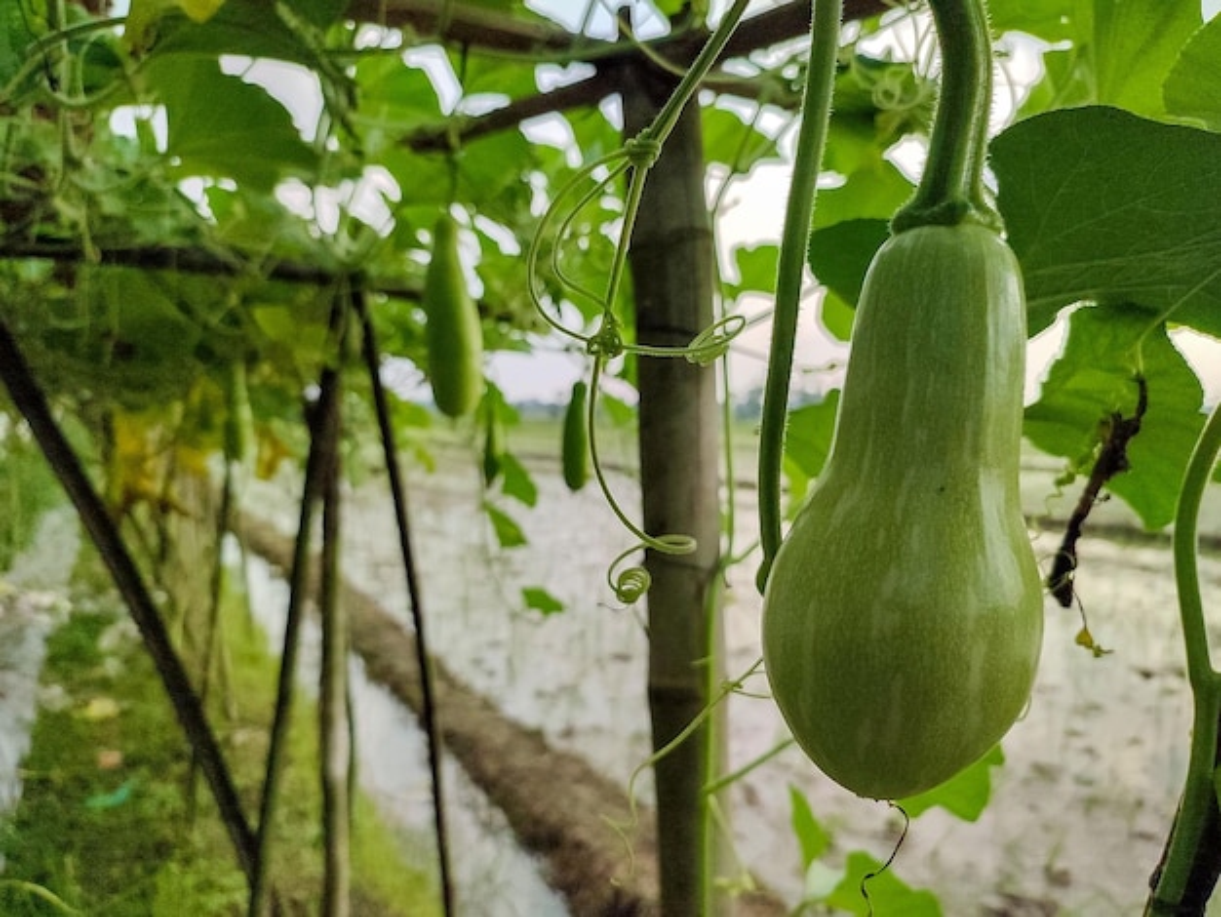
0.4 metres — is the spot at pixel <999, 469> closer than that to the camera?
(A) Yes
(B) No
(B) No
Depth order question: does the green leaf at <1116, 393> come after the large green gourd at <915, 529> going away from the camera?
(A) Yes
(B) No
(A) Yes
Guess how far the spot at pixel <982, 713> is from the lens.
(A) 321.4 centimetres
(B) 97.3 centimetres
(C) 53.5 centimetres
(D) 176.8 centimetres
(C) 53.5 centimetres
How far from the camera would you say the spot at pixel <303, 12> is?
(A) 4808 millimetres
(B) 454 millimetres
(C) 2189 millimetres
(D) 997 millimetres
(D) 997 millimetres
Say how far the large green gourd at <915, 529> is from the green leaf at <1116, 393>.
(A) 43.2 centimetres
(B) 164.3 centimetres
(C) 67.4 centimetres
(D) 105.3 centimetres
(A) 43.2 centimetres
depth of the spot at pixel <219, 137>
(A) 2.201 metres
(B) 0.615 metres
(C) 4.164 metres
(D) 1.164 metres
(D) 1.164 metres
